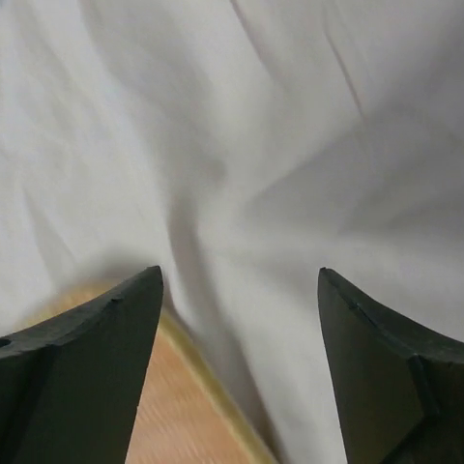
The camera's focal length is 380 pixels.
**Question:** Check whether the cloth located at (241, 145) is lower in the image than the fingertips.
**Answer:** no

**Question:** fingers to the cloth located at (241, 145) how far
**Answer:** roughly 2.5 inches

